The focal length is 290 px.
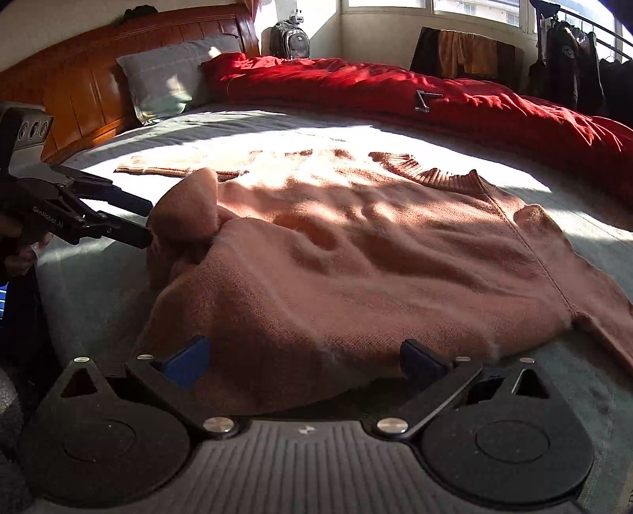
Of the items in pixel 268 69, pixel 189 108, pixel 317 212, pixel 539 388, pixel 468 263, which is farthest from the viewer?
pixel 189 108

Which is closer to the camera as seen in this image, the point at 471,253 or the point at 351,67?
the point at 471,253

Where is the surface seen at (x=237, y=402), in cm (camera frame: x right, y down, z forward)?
(-3.8, 7.2, 14.9)

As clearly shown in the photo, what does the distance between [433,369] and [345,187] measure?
34.6cm

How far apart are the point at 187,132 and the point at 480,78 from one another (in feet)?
5.025

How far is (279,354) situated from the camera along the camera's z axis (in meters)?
0.149

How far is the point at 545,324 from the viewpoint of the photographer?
0.195 meters

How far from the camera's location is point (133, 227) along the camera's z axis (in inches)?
8.26

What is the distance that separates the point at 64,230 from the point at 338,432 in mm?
229

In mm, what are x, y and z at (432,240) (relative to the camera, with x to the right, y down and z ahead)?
(137, -35, 300)

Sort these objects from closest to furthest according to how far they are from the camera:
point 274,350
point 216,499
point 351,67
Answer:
point 216,499
point 274,350
point 351,67

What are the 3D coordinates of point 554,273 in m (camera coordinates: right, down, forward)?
(0.275, 0.001, 0.243)

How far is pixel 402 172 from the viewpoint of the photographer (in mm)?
432

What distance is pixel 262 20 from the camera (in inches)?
53.41

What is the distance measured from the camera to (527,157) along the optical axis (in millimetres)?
519

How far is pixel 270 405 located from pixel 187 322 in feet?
0.218

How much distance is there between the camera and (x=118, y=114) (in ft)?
3.169

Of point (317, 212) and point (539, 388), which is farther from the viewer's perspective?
point (317, 212)

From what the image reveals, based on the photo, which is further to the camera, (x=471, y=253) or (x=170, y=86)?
(x=170, y=86)

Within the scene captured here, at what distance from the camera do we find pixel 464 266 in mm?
258

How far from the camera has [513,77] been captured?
43.10 inches

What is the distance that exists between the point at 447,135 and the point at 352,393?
0.665 metres

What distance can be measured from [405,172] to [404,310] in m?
0.308
